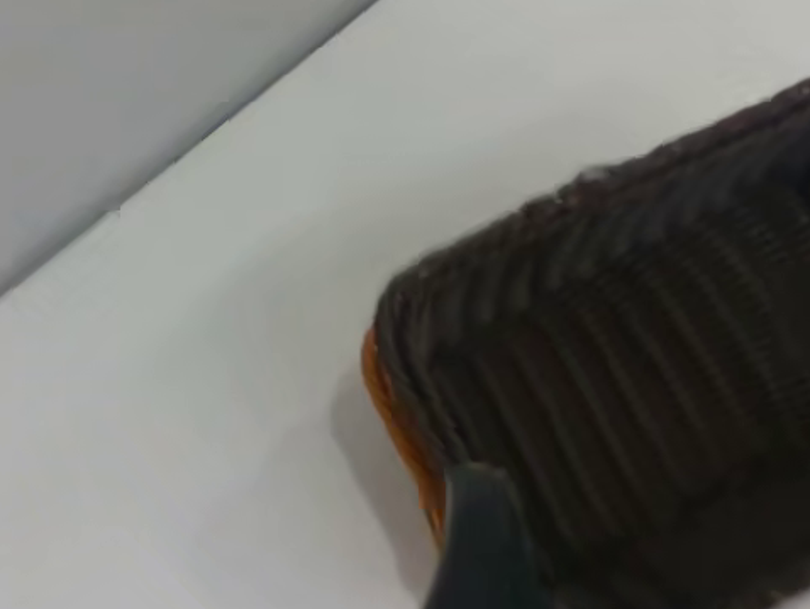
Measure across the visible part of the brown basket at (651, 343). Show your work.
True span ≈ 20.9 cm
Edge pixels: (601, 171), (784, 595)
Span in pixels = √((784 - 601)² + (595 - 171)²) = 462 px
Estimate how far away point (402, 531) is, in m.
0.567
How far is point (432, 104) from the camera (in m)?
0.671
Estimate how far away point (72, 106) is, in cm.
55.4
